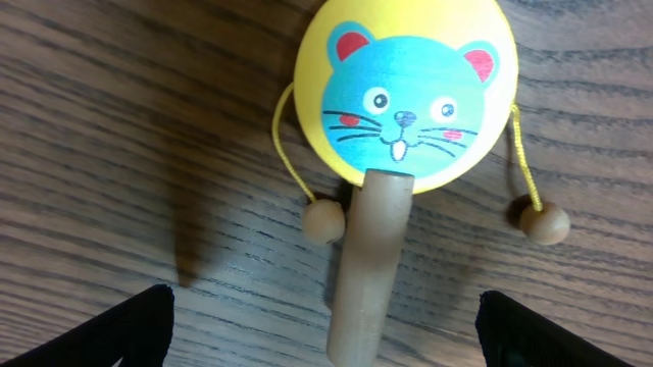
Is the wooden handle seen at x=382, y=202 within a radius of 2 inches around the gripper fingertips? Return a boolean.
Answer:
true
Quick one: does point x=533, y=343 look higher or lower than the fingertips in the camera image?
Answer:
lower
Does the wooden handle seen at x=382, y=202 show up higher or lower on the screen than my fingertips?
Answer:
higher
